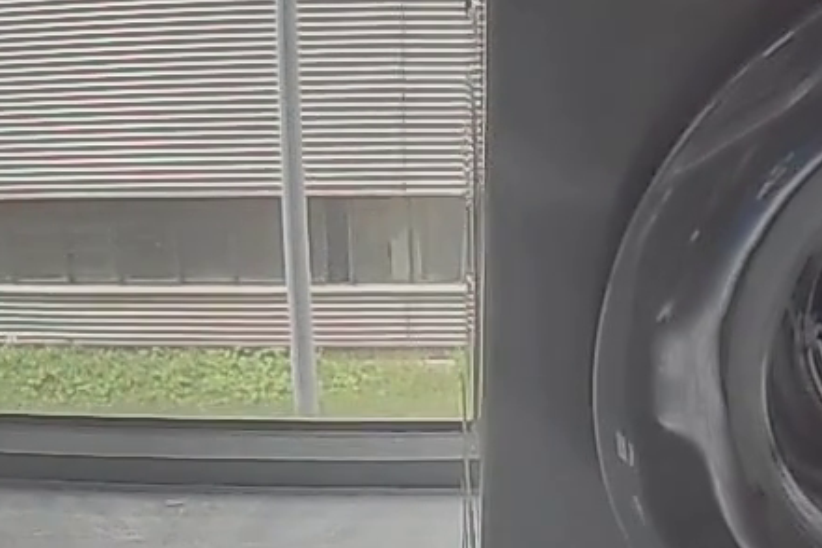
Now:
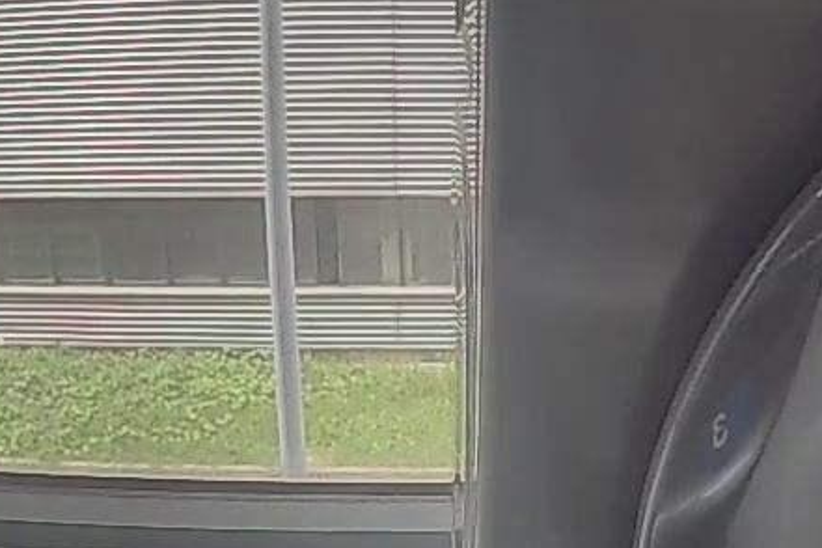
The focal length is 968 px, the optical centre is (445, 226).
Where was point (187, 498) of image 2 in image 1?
[226, 437]
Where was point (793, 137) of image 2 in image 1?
[704, 76]
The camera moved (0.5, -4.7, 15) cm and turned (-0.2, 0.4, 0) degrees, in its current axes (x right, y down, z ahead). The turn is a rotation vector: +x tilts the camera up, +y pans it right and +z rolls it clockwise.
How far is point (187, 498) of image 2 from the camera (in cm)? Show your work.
In image 1: (226, 437)
Lens distortion: too large to triangulate
Depth by eye: about 109.6 cm
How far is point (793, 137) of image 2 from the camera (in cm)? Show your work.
In image 1: (704, 76)
Lens distortion: too large to triangulate
Depth by eye: about 33.3 cm
